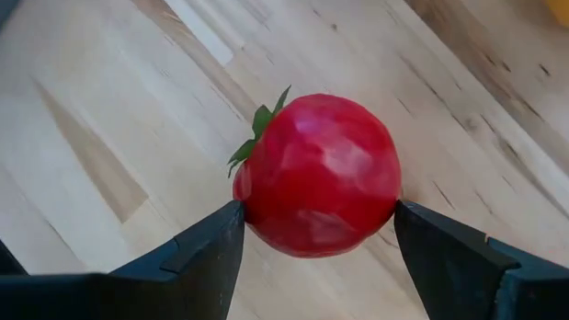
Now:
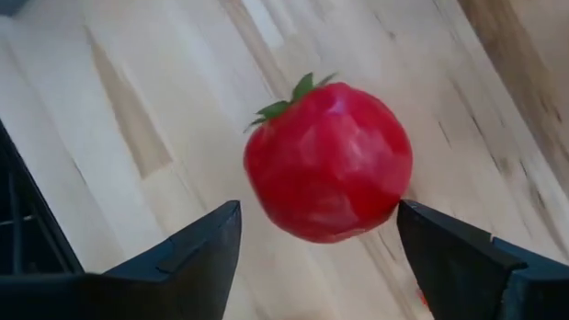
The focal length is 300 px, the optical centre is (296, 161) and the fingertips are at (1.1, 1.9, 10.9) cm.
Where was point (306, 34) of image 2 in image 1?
[253, 43]
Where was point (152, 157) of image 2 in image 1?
[126, 198]
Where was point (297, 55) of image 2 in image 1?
[249, 65]
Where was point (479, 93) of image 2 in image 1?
[430, 63]
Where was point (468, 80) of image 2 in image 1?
[417, 54]
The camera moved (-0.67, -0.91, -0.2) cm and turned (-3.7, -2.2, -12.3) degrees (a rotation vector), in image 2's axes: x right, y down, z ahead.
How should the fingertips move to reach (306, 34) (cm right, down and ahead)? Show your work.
Match in image 1: (253, 43)
Lens distortion: small
Corrected for the turn = (253, 43) rotated by (3.7, 2.2, 12.3) degrees = (292, 15)
Parallax in y = 15 − 34 = -19 px
Pixels from centre = 15 − 161 = -146 px
Depth = (focal length × move down − pixels from centre × move ahead) / parallax = (300 × (-0.91) − (-146) × (-0.2)) / (-19) = (-273 − 29.2) / (-19) = -302.2 / (-19) = 15.9 cm
Right of the camera = (x − centre x) × depth / focal length = (306 − 296) × 15.9 / 300 = 0.5 cm
Down from the camera = (y − centre y) × depth / focal length = (34 − 161) × 15.9 / 300 = -6.7 cm
From the fingertips = (right, down, depth) − fingertips = (0.5, -6.7, 15.9) − (1.1, 1.9, 10.9) = (-0.6, -8.6, 5.0) cm
Would the fingertips close on that exact spot? no
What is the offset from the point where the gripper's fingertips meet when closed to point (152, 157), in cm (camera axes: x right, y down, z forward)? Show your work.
Match in image 1: (126, 198)
Lens distortion: small
Corrected for the turn = (126, 198) rotated by (3.7, 2.2, 12.3) degrees = (139, 143)
Parallax in y = 143 − 157 = -14 px
Pixels from centre = 143 − 161 = -18 px
Depth = (focal length × move down − pixels from centre × move ahead) / parallax = (300 × (-0.91) − (-18) × (-0.2)) / (-14) = (-273 − 3.6) / (-14) = -276.6 / (-14) = 19.8 cm
Right of the camera = (x − centre x) × depth / focal length = (152 − 296) × 19.8 / 300 = -9.5 cm
Down from the camera = (y − centre y) × depth / focal length = (157 − 161) × 19.8 / 300 = -0.3 cm
From the fingertips = (right, down, depth) − fingertips = (-9.5, -0.3, 19.8) − (1.1, 1.9, 10.9) = (-10.6, -2.2, 8.9) cm
Would the fingertips close on that exact spot? no
